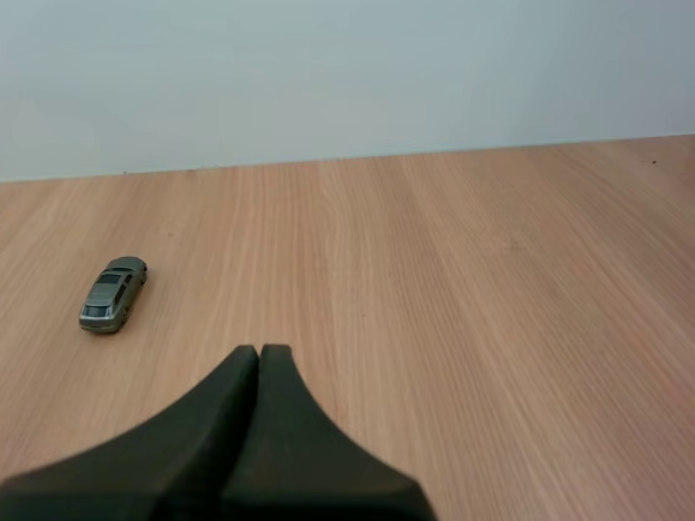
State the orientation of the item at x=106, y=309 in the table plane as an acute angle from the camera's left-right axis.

Approximately 90°.

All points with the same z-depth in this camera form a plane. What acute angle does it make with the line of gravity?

Approximately 39°.

